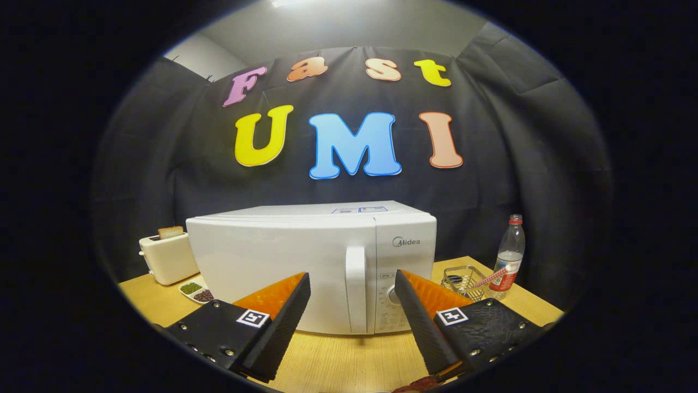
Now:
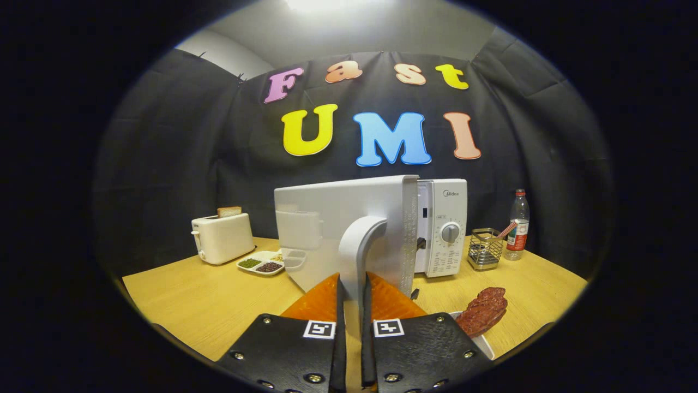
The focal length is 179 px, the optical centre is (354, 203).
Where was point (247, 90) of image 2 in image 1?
[210, 93]
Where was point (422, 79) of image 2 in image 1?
[396, 75]
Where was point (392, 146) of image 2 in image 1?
[354, 154]
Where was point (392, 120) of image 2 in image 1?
[355, 122]
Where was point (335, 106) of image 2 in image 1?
[290, 107]
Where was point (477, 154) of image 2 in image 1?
[459, 161]
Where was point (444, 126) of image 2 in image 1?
[419, 128]
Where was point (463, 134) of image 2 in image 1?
[442, 137]
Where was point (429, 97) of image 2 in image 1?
[403, 95]
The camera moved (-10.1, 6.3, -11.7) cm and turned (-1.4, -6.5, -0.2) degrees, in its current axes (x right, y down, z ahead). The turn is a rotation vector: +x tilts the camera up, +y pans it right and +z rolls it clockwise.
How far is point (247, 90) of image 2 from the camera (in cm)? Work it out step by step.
Same point in image 1: (210, 93)
Lens distortion: too large to triangulate
Estimated depth ≈ 83.4 cm
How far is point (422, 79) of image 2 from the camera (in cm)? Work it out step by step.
Same point in image 1: (396, 75)
Lens distortion: too large to triangulate
Estimated depth ≈ 72.9 cm
